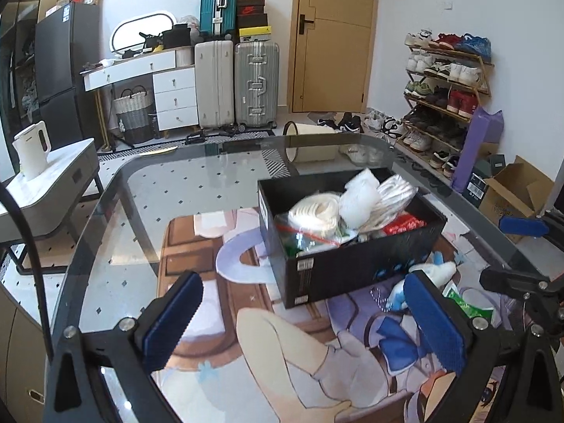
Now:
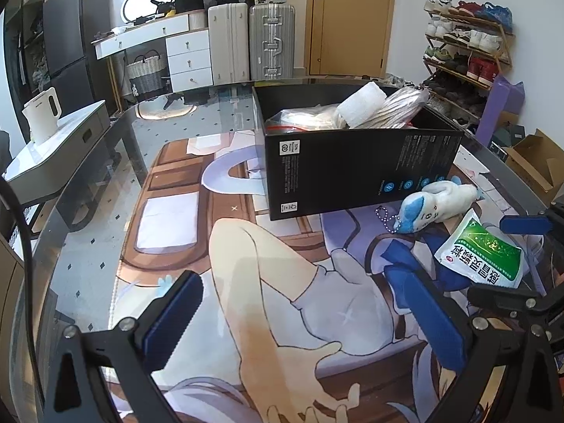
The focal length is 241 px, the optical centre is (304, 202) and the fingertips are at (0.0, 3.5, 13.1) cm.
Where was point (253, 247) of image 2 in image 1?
[275, 334]
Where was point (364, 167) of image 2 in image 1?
[362, 265]
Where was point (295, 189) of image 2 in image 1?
[307, 288]
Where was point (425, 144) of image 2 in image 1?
[413, 237]
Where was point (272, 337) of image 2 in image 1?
[300, 402]
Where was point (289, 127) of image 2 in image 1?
[298, 232]
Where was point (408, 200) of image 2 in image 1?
[397, 289]
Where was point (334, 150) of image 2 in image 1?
[339, 259]
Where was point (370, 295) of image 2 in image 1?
[369, 365]
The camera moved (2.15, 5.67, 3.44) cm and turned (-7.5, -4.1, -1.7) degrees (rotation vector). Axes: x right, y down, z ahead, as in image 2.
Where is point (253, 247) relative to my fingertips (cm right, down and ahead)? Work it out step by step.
Same point in image 1: (275, 334)
Lens distortion: too large to triangulate
Depth ≈ 16.6 cm
Right of the camera = (x − centre x) × depth ÷ focal length = (253 − 304) × 16.6 ÷ 241 = -3.5 cm
Down from the camera = (y − centre y) × depth ÷ focal length = (247 − 202) × 16.6 ÷ 241 = 3.1 cm
From the fingertips = (right, down, depth) − fingertips = (-3.5, 3.1, 16.6) − (0.0, 3.5, 13.1) = (-3.5, -0.4, 3.5) cm
Would closing now pinch that exact spot? no
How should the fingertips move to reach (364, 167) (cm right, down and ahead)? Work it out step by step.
Same point in image 1: (362, 265)
Lens distortion: too large to triangulate
Depth ≈ 17.1 cm
Right of the camera ≈ 4.4 cm
Down from the camera ≈ -2.6 cm
From the fingertips = (right, down, depth) − fingertips = (4.4, -2.6, 17.1) − (0.0, 3.5, 13.1) = (4.4, -6.1, 4.0) cm
Would closing now pinch that exact spot? no
